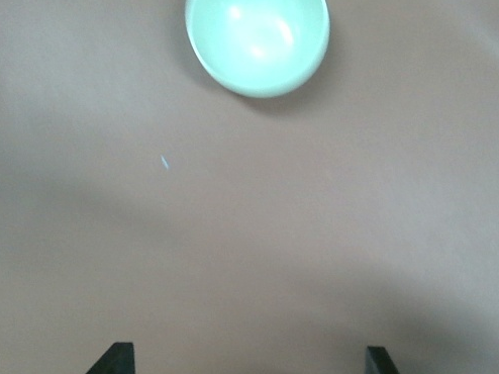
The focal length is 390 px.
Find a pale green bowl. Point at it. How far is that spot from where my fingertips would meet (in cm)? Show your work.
Where the fingertips would meet: at (250, 366), depth ≈ 16.4 cm
Pale green bowl: at (257, 30), depth ≈ 41.1 cm
Ahead = object depth − fingertip depth = 41.1 − 16.4 = 24.7 cm
Right of the fingertips ≈ -0.8 cm
Down from the fingertips ≈ -26.0 cm
Distance = √(ahead² + right² + down²) = √(24.7² + (-0.8)² + (-26.0)²) = 35.9 cm
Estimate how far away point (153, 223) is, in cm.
44.1
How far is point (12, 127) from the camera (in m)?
0.423
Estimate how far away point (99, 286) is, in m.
0.447
